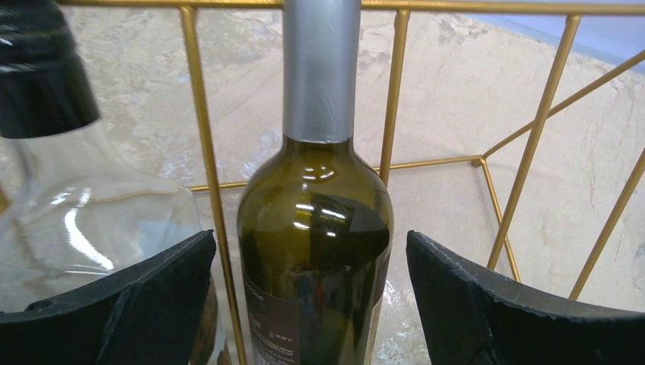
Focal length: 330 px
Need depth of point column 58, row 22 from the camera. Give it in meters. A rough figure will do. The distance from the camera to point column 58, row 22 is 0.10 m.
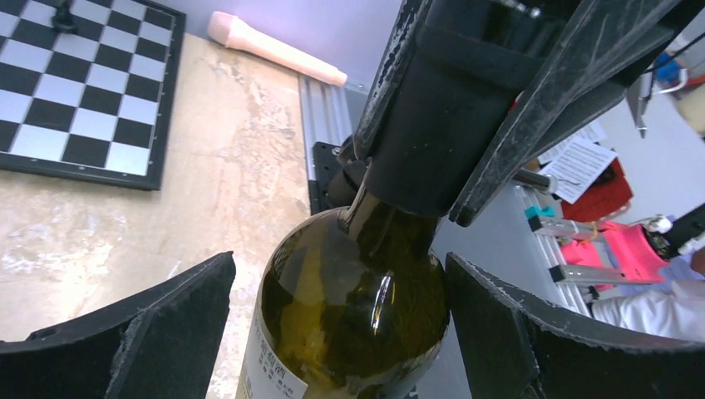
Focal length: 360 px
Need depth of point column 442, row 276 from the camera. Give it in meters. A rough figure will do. The distance from the camera to point column 442, row 276 is 0.13 m.
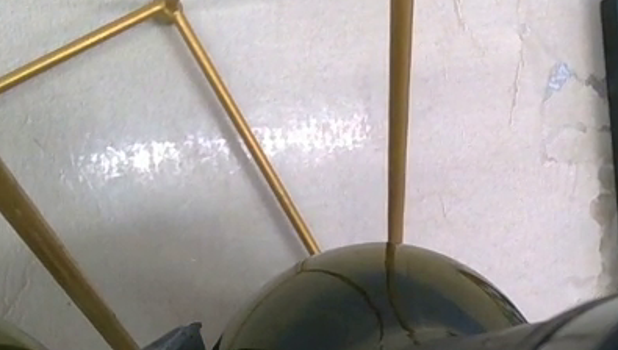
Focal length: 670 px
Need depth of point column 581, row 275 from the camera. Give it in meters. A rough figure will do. The distance from the camera to point column 581, row 275 is 0.38 m.
